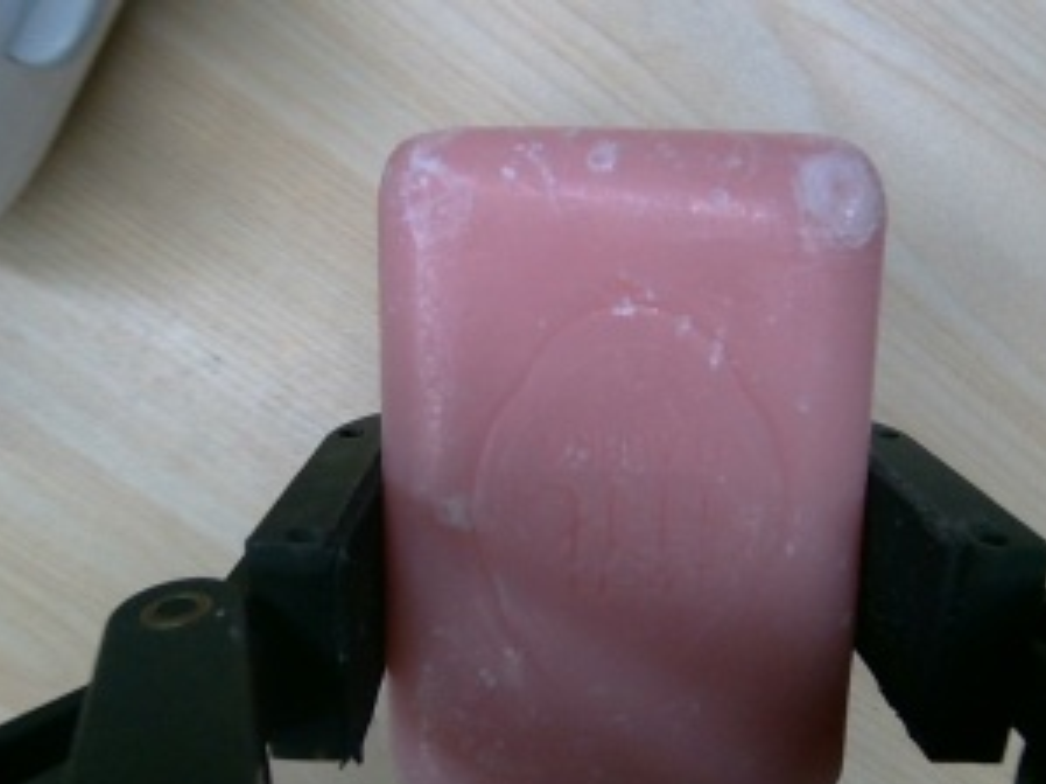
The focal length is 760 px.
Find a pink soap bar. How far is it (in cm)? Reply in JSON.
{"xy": [631, 271], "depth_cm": 7.0}
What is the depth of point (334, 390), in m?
0.16
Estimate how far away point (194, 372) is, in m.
0.16
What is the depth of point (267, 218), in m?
0.15
